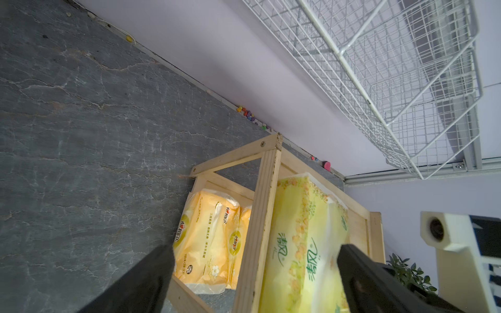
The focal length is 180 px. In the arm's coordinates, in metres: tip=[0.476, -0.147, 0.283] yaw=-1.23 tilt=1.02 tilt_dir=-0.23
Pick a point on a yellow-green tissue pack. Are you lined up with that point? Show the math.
Yellow-green tissue pack: at (308, 232)
Spot straight below the gripper: (144, 230)
Gap right in the picture ≈ 0.075 m
Gap up in the picture ≈ 0.005 m
Picture right, in the arm's axes = (cos(yaw), sin(yaw)) = (cos(-1.23), sin(-1.23)) = (0.334, -0.942)
Picture up, in the arm's axes = (-sin(yaw), cos(yaw)) = (0.942, 0.334)
Move = gap right × picture right + gap up × picture up = 0.075 × (0.334, -0.942) + 0.005 × (0.942, 0.334) = (0.030, -0.069) m
Target = tip + move = (0.476, -0.147) + (0.030, -0.069) = (0.506, -0.216) m
Distance to move = √(0.030² + (-0.069)²) = 0.075 m
Lined up (within 0.02 m)? 0.075 ≥ 0.02, so no
